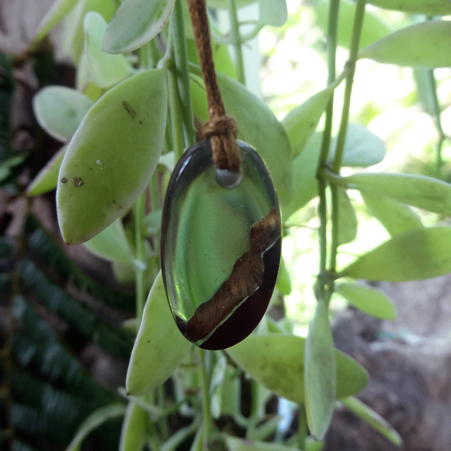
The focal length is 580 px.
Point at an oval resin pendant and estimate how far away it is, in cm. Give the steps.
Position in the image: (220, 246)
Opposite edges: (209, 141), (217, 349)
Size in pixels = √((217 − 209)² + (349 − 141)²) = 208 px
Physical size ≈ 3.8 cm
Distance = focal length × physical size ÷ size in pixels = 580 × 3.8 ÷ 208 = 10.6 cm
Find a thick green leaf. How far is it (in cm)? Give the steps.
Position in the image: (112, 156)
Opposite edges: (67, 242), (157, 69)
Size in pixels = √((157 − 67)² + (242 − 69)²) = 195 px
Physical size ≈ 3.6 cm
Distance = focal length × physical size ÷ size in pixels = 580 × 3.6 ÷ 195 = 10.7 cm
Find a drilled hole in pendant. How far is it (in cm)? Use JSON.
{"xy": [228, 178], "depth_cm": 10.8}
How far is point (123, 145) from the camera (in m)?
0.109
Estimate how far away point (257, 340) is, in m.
0.154
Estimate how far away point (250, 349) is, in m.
0.153
